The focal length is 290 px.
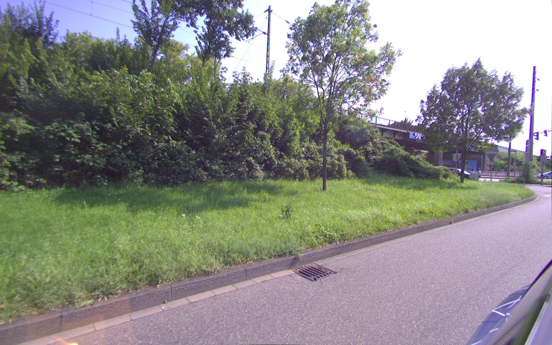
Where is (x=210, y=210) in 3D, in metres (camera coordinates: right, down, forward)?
(-1.51, 0.98, 6.95)

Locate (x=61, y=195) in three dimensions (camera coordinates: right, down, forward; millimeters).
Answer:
(-5073, 619, 6868)

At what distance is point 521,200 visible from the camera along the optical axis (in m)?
13.1

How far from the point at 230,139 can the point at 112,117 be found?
4.75 meters

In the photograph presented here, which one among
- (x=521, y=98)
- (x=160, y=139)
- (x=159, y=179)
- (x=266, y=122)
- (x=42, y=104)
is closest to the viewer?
(x=42, y=104)

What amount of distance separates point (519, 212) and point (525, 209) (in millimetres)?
1054

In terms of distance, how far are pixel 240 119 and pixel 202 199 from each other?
5981 mm

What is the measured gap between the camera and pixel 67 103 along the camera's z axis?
26.5 feet

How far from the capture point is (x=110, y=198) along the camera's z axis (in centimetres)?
691

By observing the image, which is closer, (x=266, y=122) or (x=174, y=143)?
(x=174, y=143)

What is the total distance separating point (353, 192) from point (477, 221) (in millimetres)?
4221

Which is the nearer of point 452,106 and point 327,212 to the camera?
point 327,212

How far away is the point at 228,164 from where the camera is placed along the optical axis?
11.9m

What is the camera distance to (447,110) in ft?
65.7

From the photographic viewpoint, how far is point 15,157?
8.19 m

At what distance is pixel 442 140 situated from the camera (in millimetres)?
20507

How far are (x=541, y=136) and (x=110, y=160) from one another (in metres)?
50.2

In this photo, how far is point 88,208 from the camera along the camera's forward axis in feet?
20.2

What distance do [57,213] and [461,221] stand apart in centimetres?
982

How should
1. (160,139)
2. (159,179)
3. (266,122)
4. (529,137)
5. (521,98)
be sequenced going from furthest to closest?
1. (529,137)
2. (521,98)
3. (266,122)
4. (160,139)
5. (159,179)

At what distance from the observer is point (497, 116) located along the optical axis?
19042 millimetres

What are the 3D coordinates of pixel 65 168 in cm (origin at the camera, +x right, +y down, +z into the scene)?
(-576, -1, 794)
